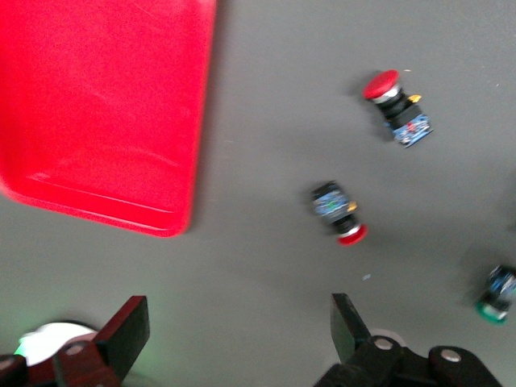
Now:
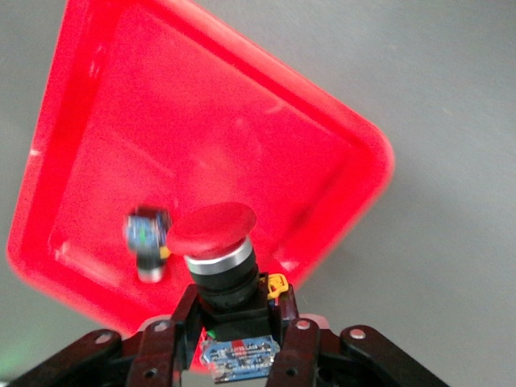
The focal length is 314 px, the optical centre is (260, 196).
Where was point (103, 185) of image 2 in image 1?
[38, 97]
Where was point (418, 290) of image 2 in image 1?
[307, 90]
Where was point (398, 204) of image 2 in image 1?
[249, 12]
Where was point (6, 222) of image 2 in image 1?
out of view
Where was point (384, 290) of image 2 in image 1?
[280, 102]
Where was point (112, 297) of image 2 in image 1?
[84, 199]
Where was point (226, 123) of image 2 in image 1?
out of view
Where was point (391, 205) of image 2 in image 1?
[244, 15]
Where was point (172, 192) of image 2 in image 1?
[86, 80]
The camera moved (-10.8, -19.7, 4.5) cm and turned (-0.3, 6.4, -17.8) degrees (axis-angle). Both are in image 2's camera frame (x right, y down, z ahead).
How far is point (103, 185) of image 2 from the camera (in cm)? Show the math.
Same point in image 1: (38, 97)
Lens distortion: small
Without the rotation = (38, 97) rotated by (0.3, -6.4, 17.8) degrees = (27, 12)
Parallax in y = 12 - 185 = -173 px
Pixels from centre = 12 - 196 = -184 px
Depth = (focal length * move down - pixels from centre * move ahead) / parallax = (314 * (-19.7) - (-184) * 4.5) / (-173) = (-6185.8 - (-828)) / (-173) = -5357.8 / (-173) = 31.0 cm
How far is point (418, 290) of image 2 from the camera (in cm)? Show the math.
Same point in image 1: (307, 90)
Lens distortion: small
Without the rotation = (307, 90) rotated by (0.3, -6.4, 17.8) degrees = (302, 104)
Parallax in y = 104 - 290 = -186 px
Pixels from centre = 104 - 196 = -92 px
Depth = (focal length * move down - pixels from centre * move ahead) / parallax = (314 * (-19.7) - (-92) * 4.5) / (-186) = (-6185.8 - (-414)) / (-186) = -5771.8 / (-186) = 31.0 cm
